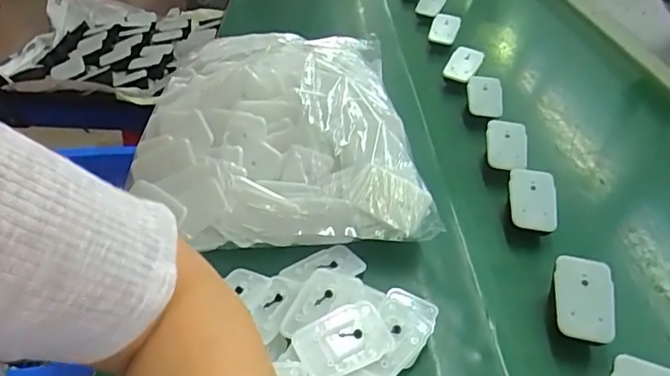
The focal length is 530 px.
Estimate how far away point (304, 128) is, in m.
0.503
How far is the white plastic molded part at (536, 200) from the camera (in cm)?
51.6
